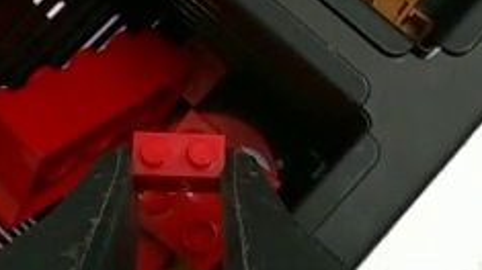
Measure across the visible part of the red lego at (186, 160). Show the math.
Physical size ≈ 1.5 cm
Edges: (134, 160), (224, 160)
Apparent size = 224 − 134 = 90 px
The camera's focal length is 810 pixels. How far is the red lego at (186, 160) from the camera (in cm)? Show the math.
Distance from the camera = focal length × physical size / apparent size = 810 × 1.5 / 90 = 13.5 cm
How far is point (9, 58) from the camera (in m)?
0.196
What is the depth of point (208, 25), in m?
0.203
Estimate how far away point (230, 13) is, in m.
0.175
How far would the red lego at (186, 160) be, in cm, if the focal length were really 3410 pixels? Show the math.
Distance from the camera = focal length × physical size / apparent size = 3410 × 1.5 / 90 = 56.8 cm
